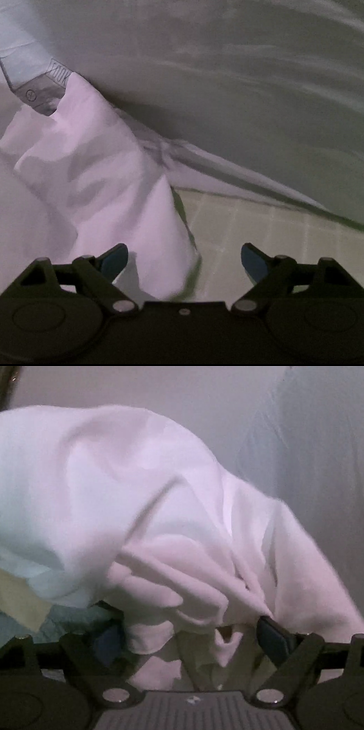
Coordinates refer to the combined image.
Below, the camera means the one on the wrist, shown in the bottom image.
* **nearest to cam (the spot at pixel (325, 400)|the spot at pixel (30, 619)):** the spot at pixel (30, 619)
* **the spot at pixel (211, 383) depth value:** 30 centimeters
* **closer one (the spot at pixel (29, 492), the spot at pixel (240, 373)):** the spot at pixel (29, 492)
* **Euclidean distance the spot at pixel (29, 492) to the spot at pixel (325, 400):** 42 centimeters
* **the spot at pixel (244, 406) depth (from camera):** 36 centimeters
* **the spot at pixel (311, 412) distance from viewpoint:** 35 centimeters
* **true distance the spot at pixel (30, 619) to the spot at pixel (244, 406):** 40 centimeters
